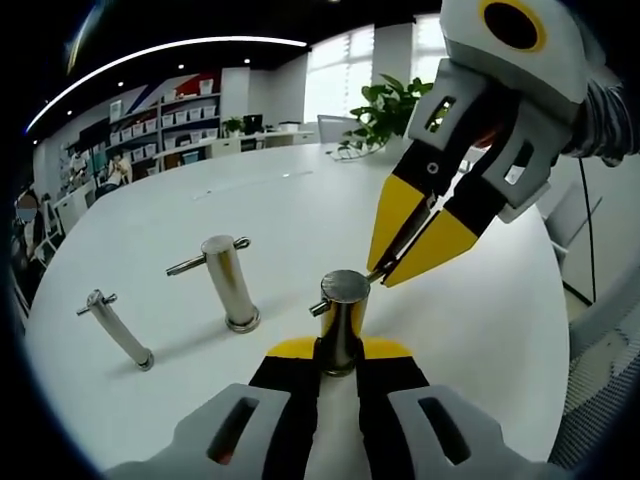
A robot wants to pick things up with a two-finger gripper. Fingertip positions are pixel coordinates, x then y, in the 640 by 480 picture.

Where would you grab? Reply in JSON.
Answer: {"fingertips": [[189, 277], [279, 298]]}

